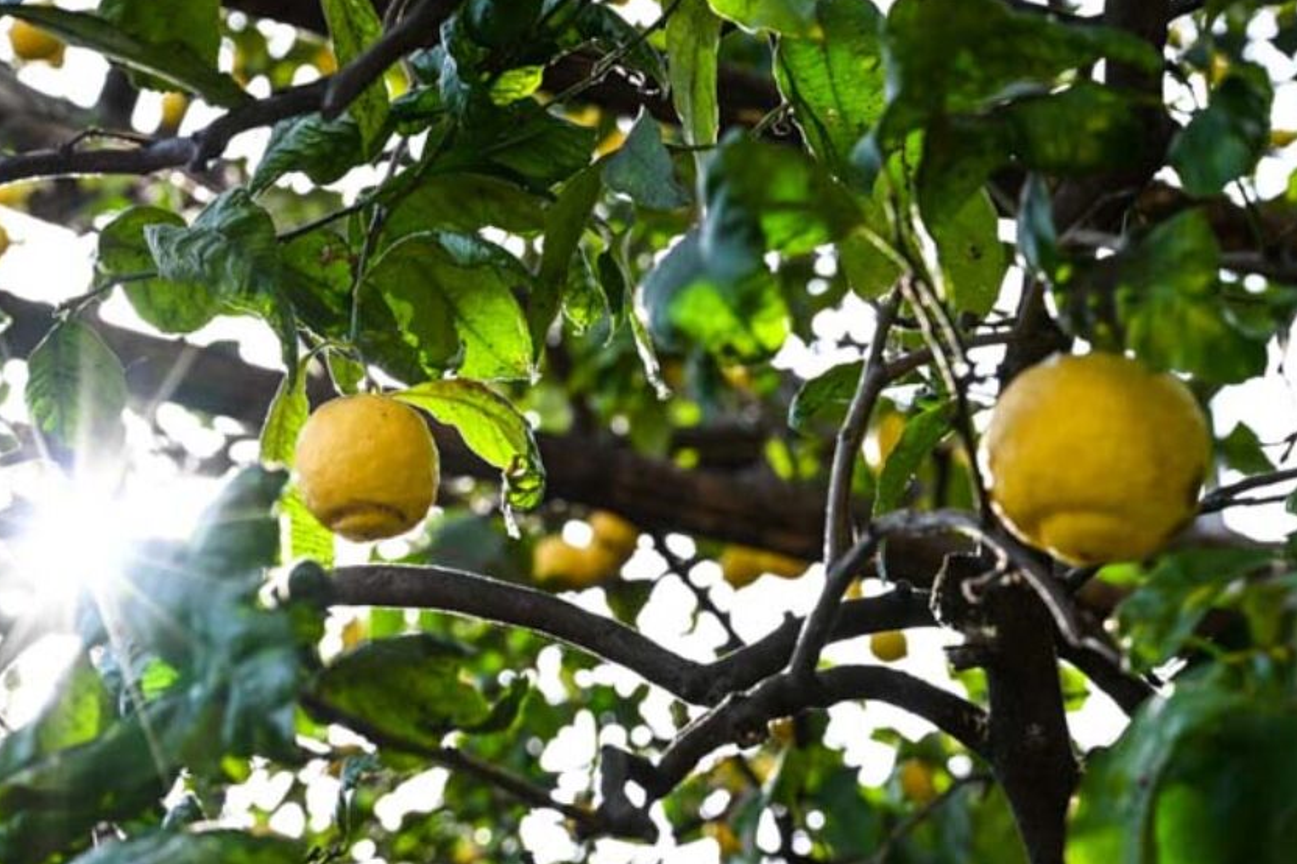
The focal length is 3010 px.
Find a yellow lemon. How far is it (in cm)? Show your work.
Pixel: (1096, 456)
Opposite edges: (987, 453), (1210, 462)
Size in pixels = √((1210 - 987)² + (462 - 453)²) = 223 px
True size ≈ 6.6 cm
Depth = focal length · true size / size in pixels = 3010 · 6.6 / 223 = 89.1 cm
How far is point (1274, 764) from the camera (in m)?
0.820
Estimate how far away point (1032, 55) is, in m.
0.858
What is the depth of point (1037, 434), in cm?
89.3
